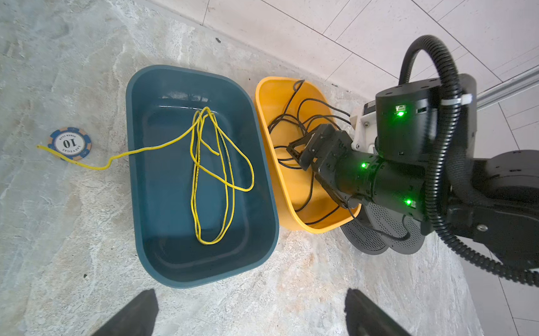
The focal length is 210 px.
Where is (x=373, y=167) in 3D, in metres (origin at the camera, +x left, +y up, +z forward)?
(-0.116, -0.001, 0.254)

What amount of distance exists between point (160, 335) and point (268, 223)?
0.171 meters

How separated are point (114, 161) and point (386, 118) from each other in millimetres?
306

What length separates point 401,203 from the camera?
0.744 feet

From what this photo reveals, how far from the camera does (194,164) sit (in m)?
0.298

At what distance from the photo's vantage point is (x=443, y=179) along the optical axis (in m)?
0.192

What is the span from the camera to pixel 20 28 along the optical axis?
24.1cm

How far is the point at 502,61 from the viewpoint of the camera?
60.2 centimetres

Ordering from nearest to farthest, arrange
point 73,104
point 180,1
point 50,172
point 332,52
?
point 50,172 < point 73,104 < point 180,1 < point 332,52

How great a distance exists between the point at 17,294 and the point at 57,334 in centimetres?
5.2

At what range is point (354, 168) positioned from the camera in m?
0.271

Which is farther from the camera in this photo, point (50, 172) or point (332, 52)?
point (332, 52)

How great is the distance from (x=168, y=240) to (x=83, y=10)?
1.081 ft

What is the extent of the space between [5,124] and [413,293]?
0.723 m

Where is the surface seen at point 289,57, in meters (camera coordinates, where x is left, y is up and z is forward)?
(-0.043, 0.242, 0.521)

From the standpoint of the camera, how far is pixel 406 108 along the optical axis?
191mm

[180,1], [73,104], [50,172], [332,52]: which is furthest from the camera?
[332,52]

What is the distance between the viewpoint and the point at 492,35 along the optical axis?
53.1 cm

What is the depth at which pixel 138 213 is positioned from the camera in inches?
7.47

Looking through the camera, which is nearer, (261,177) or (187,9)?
(261,177)

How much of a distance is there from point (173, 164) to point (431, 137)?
11.14 inches

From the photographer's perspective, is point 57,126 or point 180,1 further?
point 180,1

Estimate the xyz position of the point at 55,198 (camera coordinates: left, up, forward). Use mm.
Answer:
(233, -31, 207)
